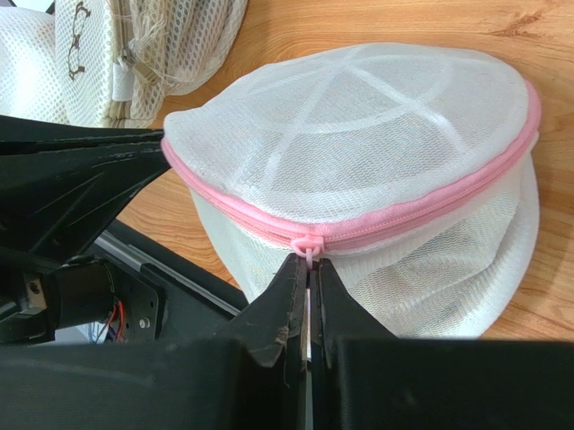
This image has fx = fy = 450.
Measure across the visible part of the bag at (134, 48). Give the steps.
Actual size ≈ 13.6 cm
Edge pixels: (56, 48), (229, 48)
Apparent size = 229 − 56 = 173 px
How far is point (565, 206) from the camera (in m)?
0.207
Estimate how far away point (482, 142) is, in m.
0.152
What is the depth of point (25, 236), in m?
0.186
